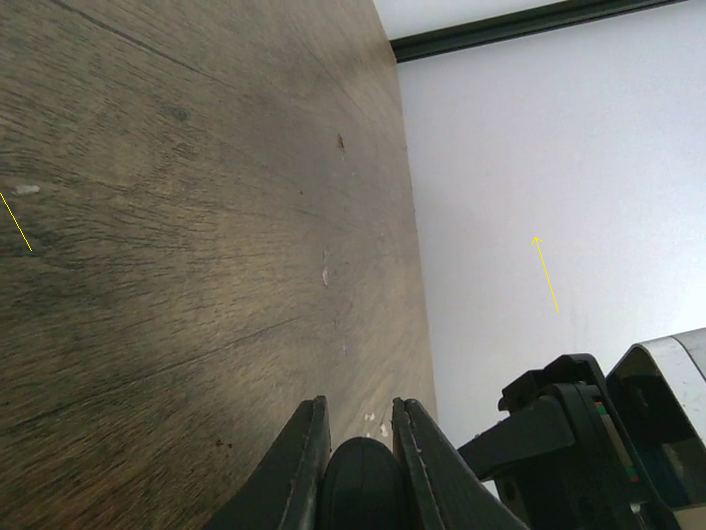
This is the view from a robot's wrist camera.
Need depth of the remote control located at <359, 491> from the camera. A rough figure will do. about 0.06 m
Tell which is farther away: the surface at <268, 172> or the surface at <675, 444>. the surface at <268, 172>
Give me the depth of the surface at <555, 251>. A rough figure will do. about 0.70 m
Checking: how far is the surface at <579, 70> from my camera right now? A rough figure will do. about 0.67 m
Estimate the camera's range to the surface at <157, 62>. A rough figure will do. about 0.10 m
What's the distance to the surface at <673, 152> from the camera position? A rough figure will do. about 0.66 m
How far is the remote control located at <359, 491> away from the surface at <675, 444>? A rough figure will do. about 0.12 m
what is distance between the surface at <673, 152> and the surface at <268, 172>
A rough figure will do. about 0.73 m
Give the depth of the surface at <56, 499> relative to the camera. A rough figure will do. about 0.07 m
